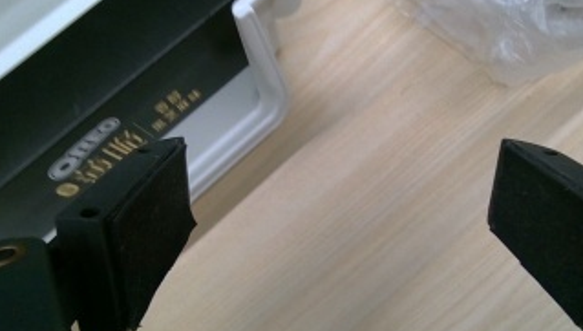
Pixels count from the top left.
Pixel (180,192) is it farther from camera than pixel (443,266)?
No.
How far back from the lens is pixel (11,15)? Use a full sentence.
Pixel (11,15) has a depth from the camera of 275 mm.
Does pixel (392,251) or pixel (549,282) sit farther from the camera? Use a full sentence.
Between pixel (549,282) and pixel (392,251), the one that lies farther from the camera is pixel (392,251).
I'm checking: pixel (461,266) further than 450 mm from the camera?
No.
depth from camera for pixel (8,192)
Use a full sentence.
Along the camera's viewing axis, pixel (8,192) is 178 mm out.
How distant is pixel (180,192) from pixel (11,15)? Use a full sentence.
Measured point to point, pixel (11,15) and pixel (180,192) are 266 mm apart.
